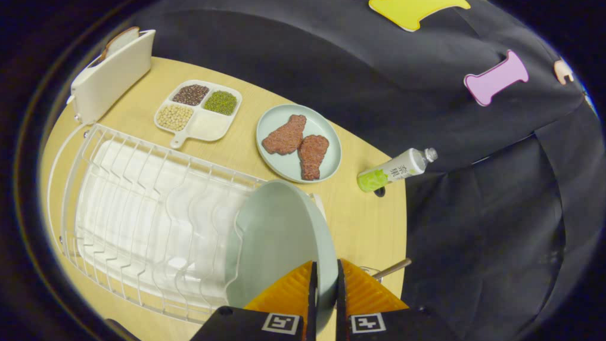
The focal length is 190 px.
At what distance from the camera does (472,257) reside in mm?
489

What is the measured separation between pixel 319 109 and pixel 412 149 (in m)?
0.36

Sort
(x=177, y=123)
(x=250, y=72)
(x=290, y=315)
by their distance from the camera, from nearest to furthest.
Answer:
1. (x=290, y=315)
2. (x=177, y=123)
3. (x=250, y=72)

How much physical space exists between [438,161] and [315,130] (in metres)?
0.62

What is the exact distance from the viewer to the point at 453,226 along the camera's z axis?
0.64 meters

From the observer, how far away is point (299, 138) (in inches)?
17.69

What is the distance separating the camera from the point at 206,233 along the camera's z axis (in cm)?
28.5

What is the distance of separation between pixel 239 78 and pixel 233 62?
2.89 inches

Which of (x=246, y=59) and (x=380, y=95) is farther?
(x=380, y=95)

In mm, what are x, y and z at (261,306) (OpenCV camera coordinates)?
(-26, 82, 76)

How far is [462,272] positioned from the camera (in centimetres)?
49.8

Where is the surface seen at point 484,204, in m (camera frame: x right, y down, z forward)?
(0.783, 0.145, 0.539)

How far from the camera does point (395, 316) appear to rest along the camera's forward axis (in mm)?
52

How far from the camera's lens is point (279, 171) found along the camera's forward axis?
388mm

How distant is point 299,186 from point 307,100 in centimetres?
34.5

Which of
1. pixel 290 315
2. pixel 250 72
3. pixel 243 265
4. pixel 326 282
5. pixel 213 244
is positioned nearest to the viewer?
pixel 290 315

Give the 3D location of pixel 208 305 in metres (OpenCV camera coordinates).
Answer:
(-0.177, 0.253, 0.214)

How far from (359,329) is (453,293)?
0.95 m

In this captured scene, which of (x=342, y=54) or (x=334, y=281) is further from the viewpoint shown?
(x=342, y=54)

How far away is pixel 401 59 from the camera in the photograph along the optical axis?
0.38 m

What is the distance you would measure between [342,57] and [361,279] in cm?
54.2

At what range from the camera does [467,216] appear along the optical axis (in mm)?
593
